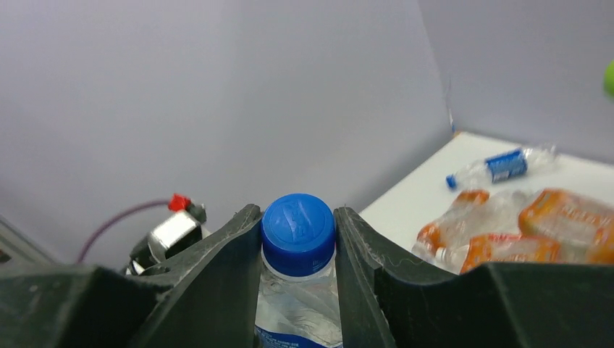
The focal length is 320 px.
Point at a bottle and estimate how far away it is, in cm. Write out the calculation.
Position in the image: (491, 170)
Edges: (498, 155), (505, 180)
Span in the image = √((505 − 498)² + (180 − 155)²) = 26 px
Real span ≈ 6.1 cm
Distance = focal length × real span / span in the image = 320 × 6.1 / 26 = 75.1 cm
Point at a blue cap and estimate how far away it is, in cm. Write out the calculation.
Position in the image: (297, 219)
Edges: (296, 193), (300, 276)
Span in the image = √((300 − 296)² + (276 − 193)²) = 83 px
Real span ≈ 3.1 cm
Distance = focal length × real span / span in the image = 320 × 3.1 / 83 = 12.0 cm
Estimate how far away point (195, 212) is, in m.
0.30
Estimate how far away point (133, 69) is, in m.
0.59
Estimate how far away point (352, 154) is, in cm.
85.9
